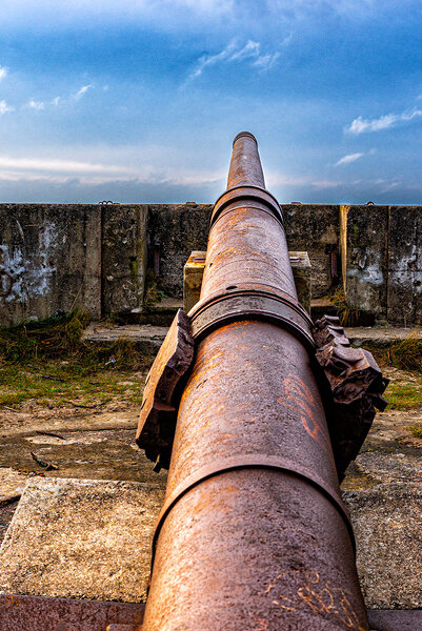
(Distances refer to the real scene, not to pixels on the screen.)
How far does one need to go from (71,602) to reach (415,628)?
1.17m

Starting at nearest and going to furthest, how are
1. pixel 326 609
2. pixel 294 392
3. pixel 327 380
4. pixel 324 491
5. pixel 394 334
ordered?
pixel 326 609
pixel 324 491
pixel 294 392
pixel 327 380
pixel 394 334

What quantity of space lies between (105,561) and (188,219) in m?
6.34

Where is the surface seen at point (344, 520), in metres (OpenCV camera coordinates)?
(0.33, 0.50, 1.58)

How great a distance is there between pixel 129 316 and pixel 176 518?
6.58 meters

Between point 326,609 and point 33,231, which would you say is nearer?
point 326,609

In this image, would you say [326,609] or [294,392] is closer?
[326,609]

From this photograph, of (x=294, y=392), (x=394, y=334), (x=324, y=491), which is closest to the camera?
(x=324, y=491)

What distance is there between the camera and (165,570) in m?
1.39

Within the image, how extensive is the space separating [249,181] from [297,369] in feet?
7.37

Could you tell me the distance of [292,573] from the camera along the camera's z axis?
4.03ft

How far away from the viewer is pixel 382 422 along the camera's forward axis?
5140mm

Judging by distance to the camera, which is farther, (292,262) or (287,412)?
(292,262)

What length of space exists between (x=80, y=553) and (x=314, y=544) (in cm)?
145

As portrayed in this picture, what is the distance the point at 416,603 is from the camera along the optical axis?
226cm

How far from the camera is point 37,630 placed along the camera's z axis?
207 centimetres

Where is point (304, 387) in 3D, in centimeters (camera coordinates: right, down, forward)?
(29, 22, 200)

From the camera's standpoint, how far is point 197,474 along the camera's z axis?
5.14ft

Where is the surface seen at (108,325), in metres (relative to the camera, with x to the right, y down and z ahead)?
(-1.24, 0.12, 7.87)

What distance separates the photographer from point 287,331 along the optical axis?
2.27 metres

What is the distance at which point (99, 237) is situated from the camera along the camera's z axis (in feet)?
26.2

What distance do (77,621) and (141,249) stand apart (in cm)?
613

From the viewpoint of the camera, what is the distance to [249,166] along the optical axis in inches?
175
